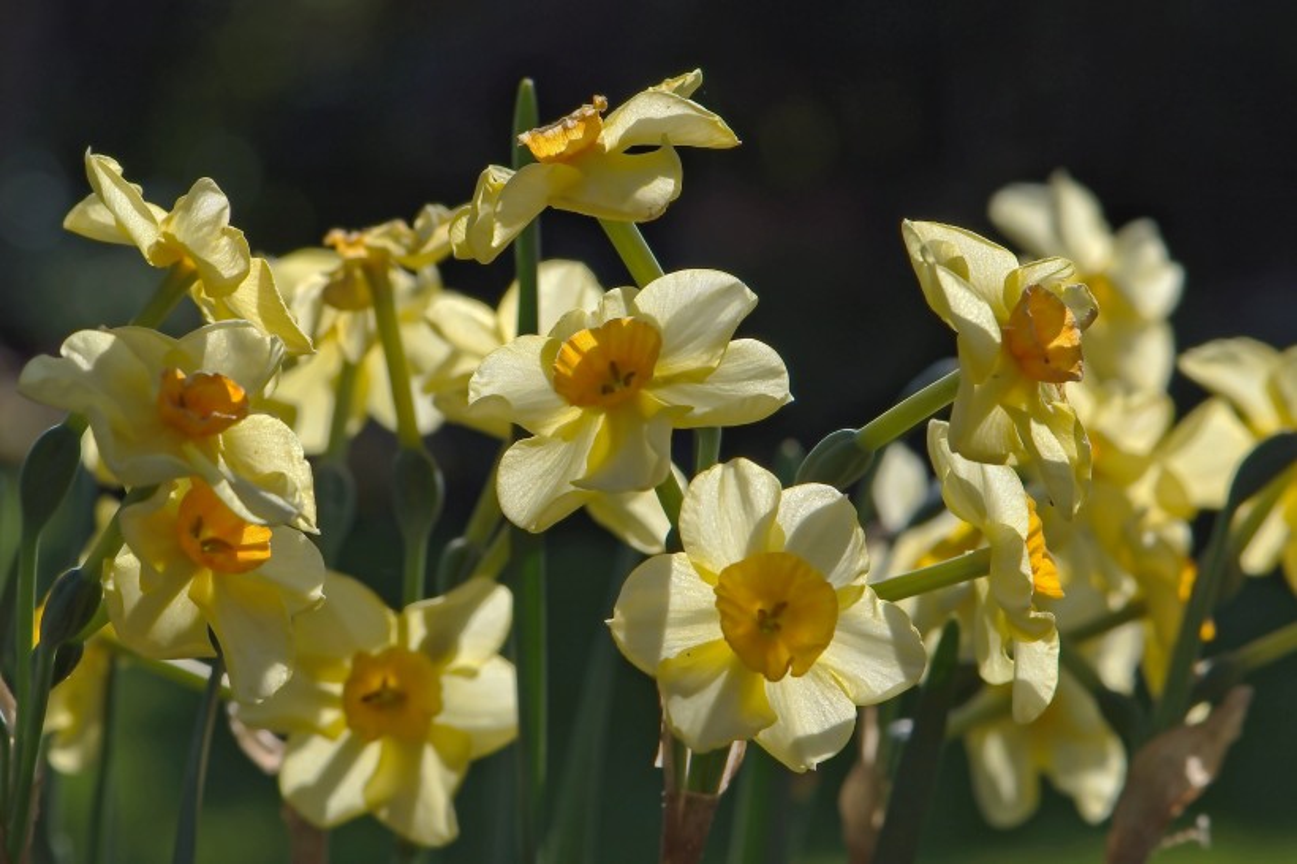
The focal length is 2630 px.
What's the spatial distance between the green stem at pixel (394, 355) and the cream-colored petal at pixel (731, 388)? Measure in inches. About 4 inches.
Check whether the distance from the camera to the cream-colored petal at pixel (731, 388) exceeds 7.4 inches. Yes
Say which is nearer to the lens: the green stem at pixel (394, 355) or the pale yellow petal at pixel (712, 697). The pale yellow petal is closest.
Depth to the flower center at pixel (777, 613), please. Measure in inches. Roughly 14 inches from the viewpoint.
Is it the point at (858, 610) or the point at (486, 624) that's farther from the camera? Probably the point at (486, 624).
